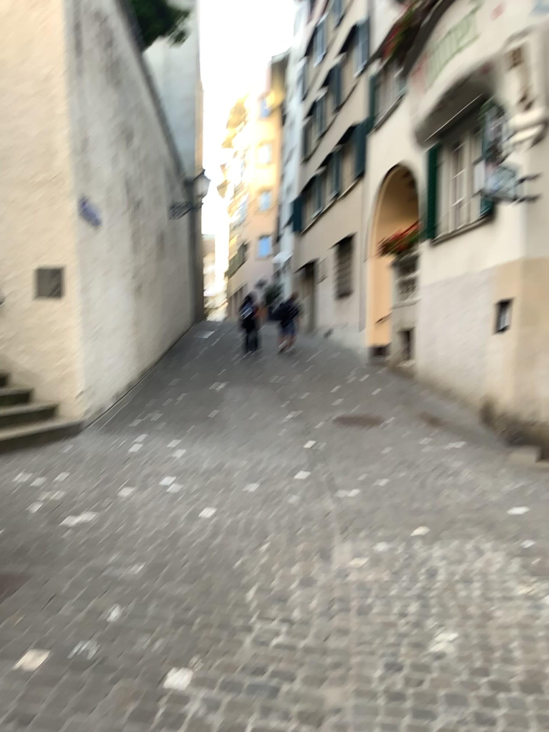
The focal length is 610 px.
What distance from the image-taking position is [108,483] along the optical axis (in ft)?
16.1

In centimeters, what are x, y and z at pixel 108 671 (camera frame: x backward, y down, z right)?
(-230, 119, -62)

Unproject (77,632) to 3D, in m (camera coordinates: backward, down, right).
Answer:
(-2.57, 1.16, -0.83)

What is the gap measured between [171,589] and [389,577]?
1.18 meters

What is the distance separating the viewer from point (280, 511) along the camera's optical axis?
4.20 meters

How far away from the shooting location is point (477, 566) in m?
3.44

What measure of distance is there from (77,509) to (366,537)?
1984 mm

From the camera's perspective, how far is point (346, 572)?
3373 millimetres

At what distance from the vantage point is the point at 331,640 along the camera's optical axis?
8.63 feet

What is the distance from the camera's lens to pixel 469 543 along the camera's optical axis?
12.3ft

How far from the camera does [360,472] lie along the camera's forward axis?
16.2 ft

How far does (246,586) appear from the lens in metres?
3.14

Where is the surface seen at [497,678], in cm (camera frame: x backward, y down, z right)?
(-235, 124, 87)

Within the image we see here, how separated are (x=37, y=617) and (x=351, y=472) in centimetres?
282

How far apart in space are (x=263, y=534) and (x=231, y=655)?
4.44 ft

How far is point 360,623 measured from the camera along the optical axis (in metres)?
2.80
